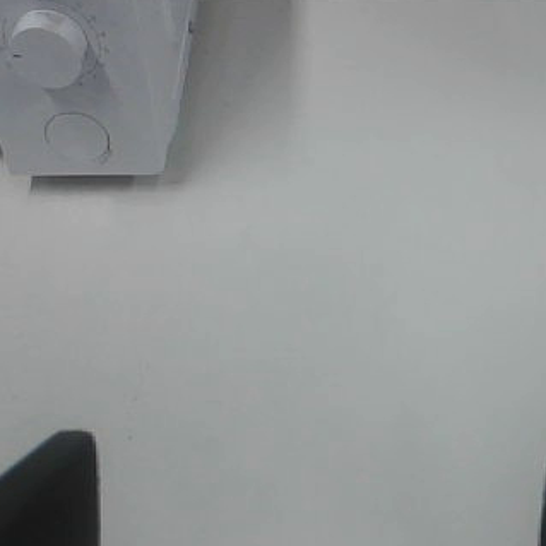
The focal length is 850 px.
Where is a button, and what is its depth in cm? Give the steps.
Pixel: (76, 139)
Endpoints: (45, 139), (108, 139)
Size in the image = 108 − 45 = 63 px
Real size ≈ 3.6 cm
Distance from the camera = focal length × real size ÷ size in the image = 850 × 3.6 ÷ 63 = 48.6 cm
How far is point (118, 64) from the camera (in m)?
0.461
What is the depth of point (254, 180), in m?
0.530
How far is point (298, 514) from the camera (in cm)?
37.0
